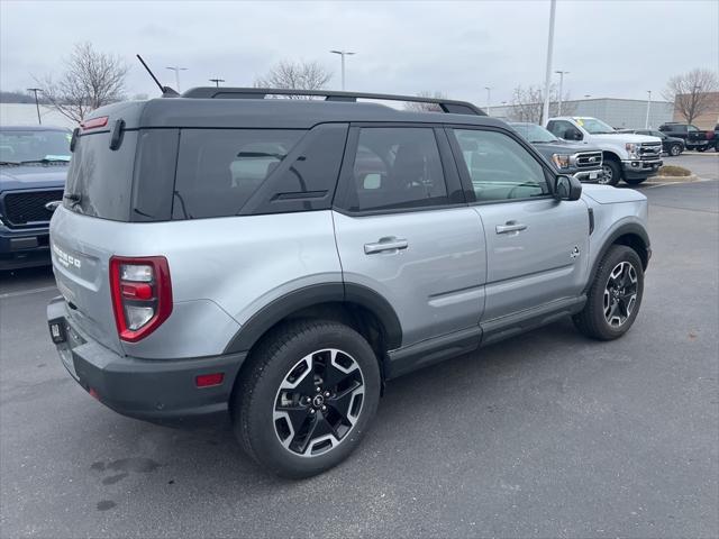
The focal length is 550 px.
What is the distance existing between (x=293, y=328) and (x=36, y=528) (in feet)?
4.77

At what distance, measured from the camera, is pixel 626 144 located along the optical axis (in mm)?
14922

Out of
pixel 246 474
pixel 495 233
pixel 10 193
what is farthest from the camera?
pixel 10 193

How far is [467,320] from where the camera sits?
11.2 ft

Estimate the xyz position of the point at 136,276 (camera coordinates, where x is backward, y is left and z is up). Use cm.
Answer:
(-227, 92, -3)

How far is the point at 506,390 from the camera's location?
3.76 metres

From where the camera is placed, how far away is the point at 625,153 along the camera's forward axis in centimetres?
1495

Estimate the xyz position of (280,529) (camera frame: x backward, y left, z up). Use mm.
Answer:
(-2475, 357, -1174)

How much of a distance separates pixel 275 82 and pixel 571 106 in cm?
3747

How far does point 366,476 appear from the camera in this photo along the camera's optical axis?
286 centimetres

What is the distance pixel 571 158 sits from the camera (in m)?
13.0

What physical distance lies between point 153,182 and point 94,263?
0.48 meters

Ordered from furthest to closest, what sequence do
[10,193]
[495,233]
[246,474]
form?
[10,193] → [495,233] → [246,474]

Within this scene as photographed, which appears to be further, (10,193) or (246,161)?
(10,193)

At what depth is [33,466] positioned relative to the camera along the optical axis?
2957 mm

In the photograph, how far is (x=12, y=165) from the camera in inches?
278

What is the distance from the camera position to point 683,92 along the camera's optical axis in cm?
5678

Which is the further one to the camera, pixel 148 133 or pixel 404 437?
pixel 404 437

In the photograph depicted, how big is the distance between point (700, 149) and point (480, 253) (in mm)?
41339

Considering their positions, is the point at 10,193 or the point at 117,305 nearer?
the point at 117,305

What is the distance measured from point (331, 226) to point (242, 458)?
1397 millimetres

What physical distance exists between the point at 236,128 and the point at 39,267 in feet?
20.9

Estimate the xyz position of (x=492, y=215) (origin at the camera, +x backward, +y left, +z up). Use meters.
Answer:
(-3.42, -0.83, 0.34)
